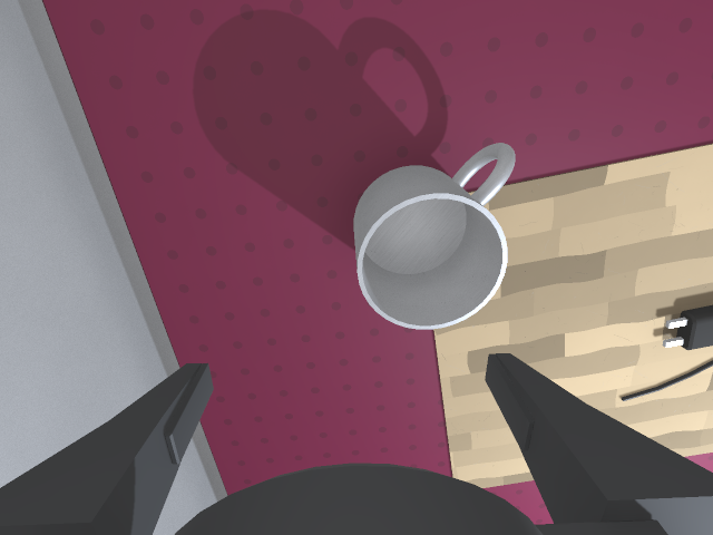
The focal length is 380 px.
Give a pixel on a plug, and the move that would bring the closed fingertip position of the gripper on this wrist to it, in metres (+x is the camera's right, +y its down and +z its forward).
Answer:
(692, 329), offset (0.300, 0.021, 0.214)

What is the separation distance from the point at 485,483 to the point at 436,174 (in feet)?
1.243

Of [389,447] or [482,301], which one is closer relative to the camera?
[482,301]

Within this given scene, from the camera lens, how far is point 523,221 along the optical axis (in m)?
0.305

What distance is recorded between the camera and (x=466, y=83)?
0.262 m

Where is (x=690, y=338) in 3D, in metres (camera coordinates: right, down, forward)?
(0.300, 0.064, 0.343)

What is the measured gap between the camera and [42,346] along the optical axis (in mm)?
244

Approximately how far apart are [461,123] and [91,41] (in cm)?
25.0

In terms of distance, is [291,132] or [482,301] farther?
[291,132]

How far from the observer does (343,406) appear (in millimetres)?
389

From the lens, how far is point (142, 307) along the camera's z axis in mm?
358

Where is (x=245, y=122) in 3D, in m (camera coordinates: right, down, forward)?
(-0.078, -0.102, 0.268)

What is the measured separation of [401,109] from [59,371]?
293 mm

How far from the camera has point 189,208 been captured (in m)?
0.294

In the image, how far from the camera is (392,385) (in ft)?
1.243

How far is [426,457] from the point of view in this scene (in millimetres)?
427

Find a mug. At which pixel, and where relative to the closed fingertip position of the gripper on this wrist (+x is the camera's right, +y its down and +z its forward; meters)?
[431,242], offset (0.062, -0.054, 0.182)

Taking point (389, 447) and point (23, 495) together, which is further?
point (389, 447)

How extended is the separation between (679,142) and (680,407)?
28.7cm
